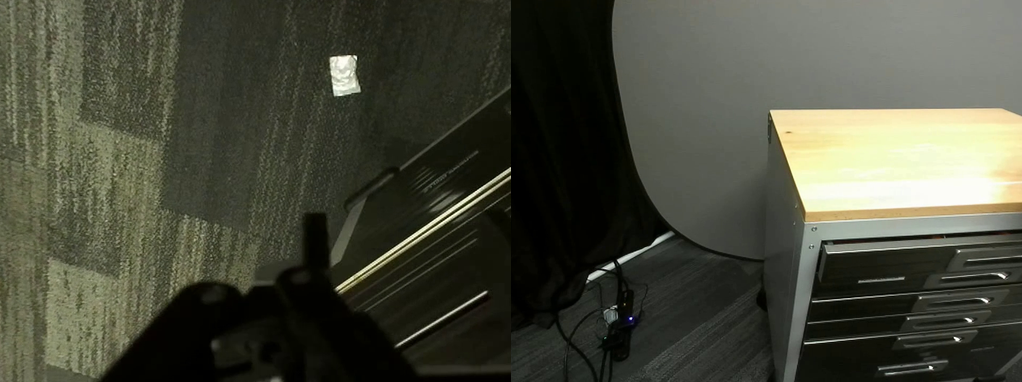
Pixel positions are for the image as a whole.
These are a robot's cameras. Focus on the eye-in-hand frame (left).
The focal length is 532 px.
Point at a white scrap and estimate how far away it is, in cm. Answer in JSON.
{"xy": [344, 75], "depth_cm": 89.8}
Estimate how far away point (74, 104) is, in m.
1.03
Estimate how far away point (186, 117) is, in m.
0.98
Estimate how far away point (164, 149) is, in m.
1.01
